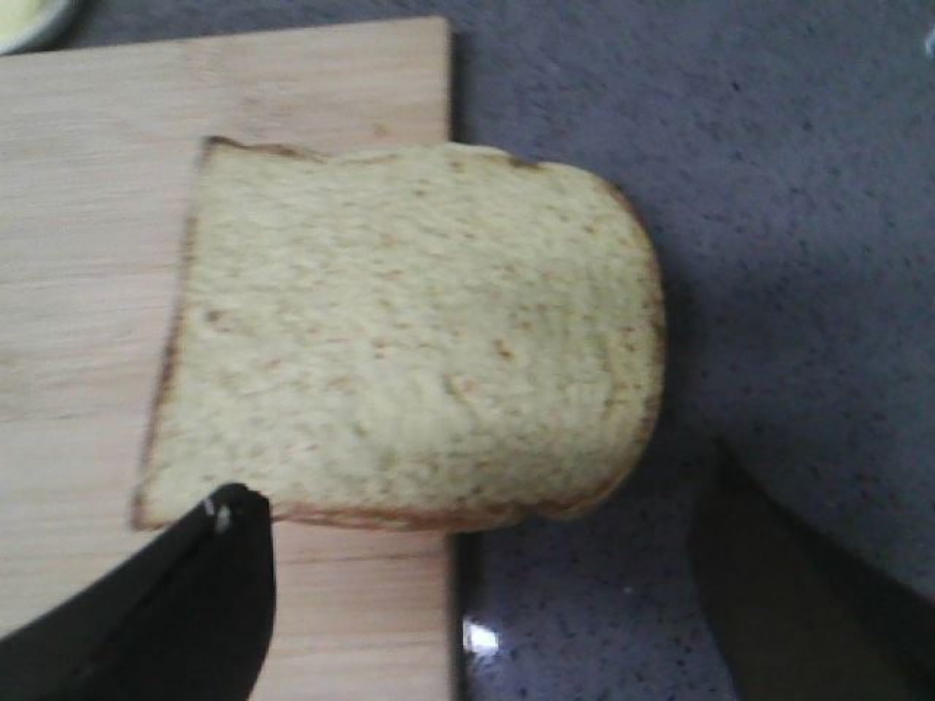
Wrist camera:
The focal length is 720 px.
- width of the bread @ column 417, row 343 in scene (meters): 0.143
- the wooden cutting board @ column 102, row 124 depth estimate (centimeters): 25.2
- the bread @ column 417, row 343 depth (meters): 0.209
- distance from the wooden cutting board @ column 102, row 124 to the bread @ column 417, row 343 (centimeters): 14.1
